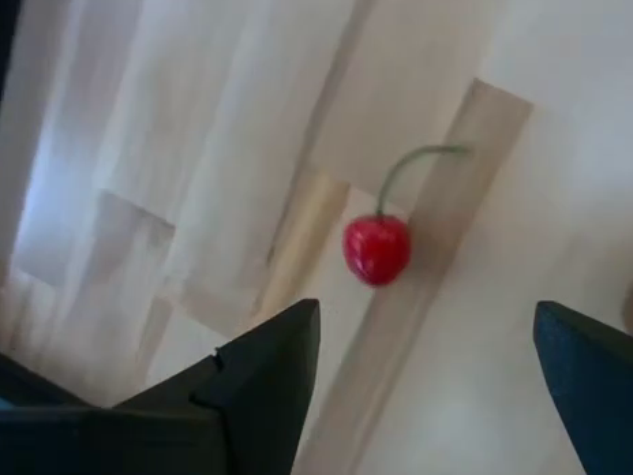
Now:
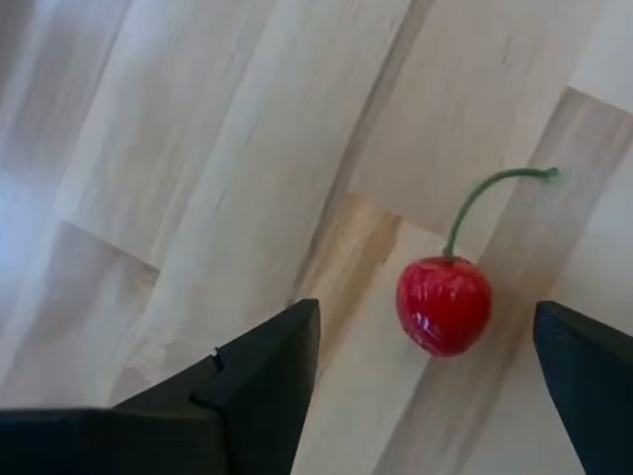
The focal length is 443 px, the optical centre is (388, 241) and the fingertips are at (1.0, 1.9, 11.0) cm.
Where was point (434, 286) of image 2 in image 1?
[364, 237]
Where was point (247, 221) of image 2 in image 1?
[237, 188]
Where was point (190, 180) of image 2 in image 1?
[194, 156]
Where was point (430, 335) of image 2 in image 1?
[365, 274]
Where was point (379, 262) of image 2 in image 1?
[335, 218]
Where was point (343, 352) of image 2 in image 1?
[312, 285]
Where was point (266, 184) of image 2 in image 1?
[250, 159]
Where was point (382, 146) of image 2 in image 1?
[334, 128]
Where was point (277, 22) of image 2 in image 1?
[253, 23]
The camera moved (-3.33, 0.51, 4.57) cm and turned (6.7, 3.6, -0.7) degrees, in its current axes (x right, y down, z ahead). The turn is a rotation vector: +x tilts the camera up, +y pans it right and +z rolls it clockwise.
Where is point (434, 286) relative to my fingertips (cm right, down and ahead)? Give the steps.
Same point in image 1: (364, 237)
Lens distortion: small
Corrected for the turn = (364, 237) rotated by (-6.7, -3.6, 0.7) degrees = (335, 289)
Parallax in x = 335 - 434 = -99 px
Pixels from centre = 335 - 388 = -53 px
Depth = (focal length · move right - pixels from centre · move ahead) / parallax = (443 · (-3.33) - (-53) · 4.57) / (-99) = (-1475.19 - (-242.21)) / (-99) = -1232.98 / (-99) = 12.5 cm
Right of the camera = (x - centre x) · depth / focal length = (434 - 388) · 12.5 / 443 = 1.3 cm
Down from the camera = (y - centre y) · depth / focal length = (286 - 241) · 12.5 / 443 = 1.3 cm
From the fingertips = (right, down, depth) - fingertips = (1.3, 1.3, 12.5) - (1.0, 1.9, 11.0) = (0.3, -0.6, 1.5) cm
If I closed now, would that point be between the fingertips? no
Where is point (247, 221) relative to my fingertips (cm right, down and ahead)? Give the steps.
Same point in image 1: (237, 188)
Lens distortion: small
Corrected for the turn = (237, 188) rotated by (-6.7, -3.6, 0.7) degrees = (207, 237)
Parallax in x = 207 - 247 = -40 px
Pixels from centre = 207 - 388 = -181 px
Depth = (focal length · move right - pixels from centre · move ahead) / parallax = (443 · (-3.33) - (-181) · 4.57) / (-40) = (-1475.19 - (-827.17)) / (-40) = -648.02 / (-40) = 16.2 cm
Right of the camera = (x - centre x) · depth / focal length = (247 - 388) · 16.2 / 443 = -5.2 cm
Down from the camera = (y - centre y) · depth / focal length = (221 - 241) · 16.2 / 443 = -0.7 cm
From the fingertips = (right, down, depth) - fingertips = (-5.2, -0.7, 16.2) - (1.0, 1.9, 11.0) = (-6.2, -2.6, 5.2) cm
If I closed now, would that point be between the fingertips? no
